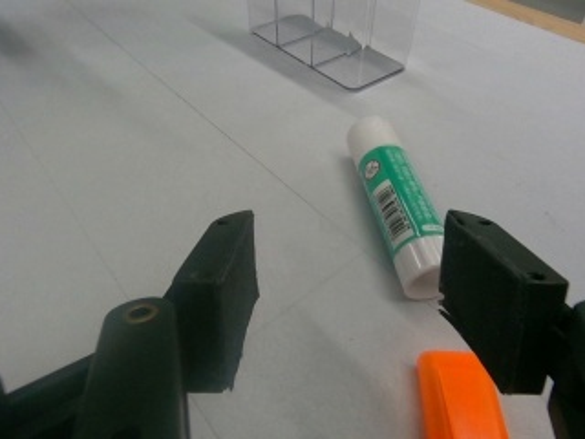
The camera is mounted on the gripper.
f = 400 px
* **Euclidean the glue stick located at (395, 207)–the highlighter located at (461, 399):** 8 cm
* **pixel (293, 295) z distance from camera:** 17 cm
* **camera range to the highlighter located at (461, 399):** 12 cm
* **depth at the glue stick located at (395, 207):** 17 cm
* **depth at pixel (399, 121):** 25 cm
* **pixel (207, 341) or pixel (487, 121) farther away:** pixel (487, 121)
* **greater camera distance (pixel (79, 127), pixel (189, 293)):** pixel (79, 127)
